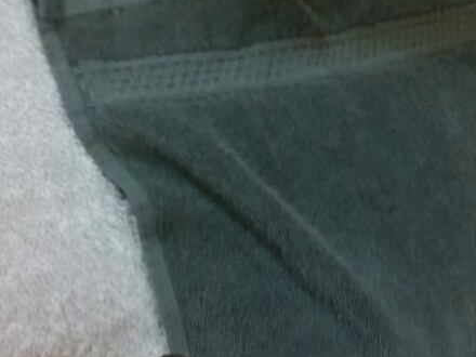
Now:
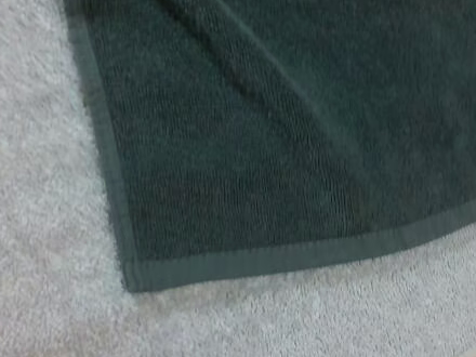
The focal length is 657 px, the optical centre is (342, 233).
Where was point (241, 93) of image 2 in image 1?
[310, 294]
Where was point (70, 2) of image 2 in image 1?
[145, 227]
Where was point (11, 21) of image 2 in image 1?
[86, 252]
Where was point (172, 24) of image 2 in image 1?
[242, 233]
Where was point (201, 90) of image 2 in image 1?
[272, 297]
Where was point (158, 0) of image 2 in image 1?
[228, 211]
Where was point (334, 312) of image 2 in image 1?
out of view
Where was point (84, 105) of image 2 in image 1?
[159, 327]
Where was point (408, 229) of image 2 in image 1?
out of view
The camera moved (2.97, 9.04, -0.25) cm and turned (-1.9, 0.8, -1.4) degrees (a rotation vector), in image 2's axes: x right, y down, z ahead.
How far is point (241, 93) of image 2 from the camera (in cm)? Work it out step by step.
Same point in image 1: (310, 294)
Lens distortion: small
Without the rotation = (310, 294) rotated by (1.9, -0.8, 1.4) degrees = (300, 271)
Shift in y = 271 - 93 = 178 px
Pixels from centre = 271 - 233 = 38 px
Depth = (focal length * move down - pixels from centre * move ahead) / shift = (657 * 9.04 - 38 * (-0.25)) / 178 = (5939.28 - (-9.5)) / 178 = 5948.78 / 178 = 33.4 cm
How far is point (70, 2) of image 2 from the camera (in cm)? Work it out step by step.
Same point in image 1: (145, 227)
Lens distortion: small
Without the rotation = (145, 227) rotated by (1.9, -0.8, 1.4) degrees = (135, 200)
Shift in y = 200 - 2 = 198 px
Pixels from centre = 200 - 233 = -33 px
Depth = (focal length * move down - pixels from centre * move ahead) / shift = (657 * 9.04 - (-33) * (-0.25)) / 198 = (5939.28 - 8.25) / 198 = 5931.03 / 198 = 30.0 cm
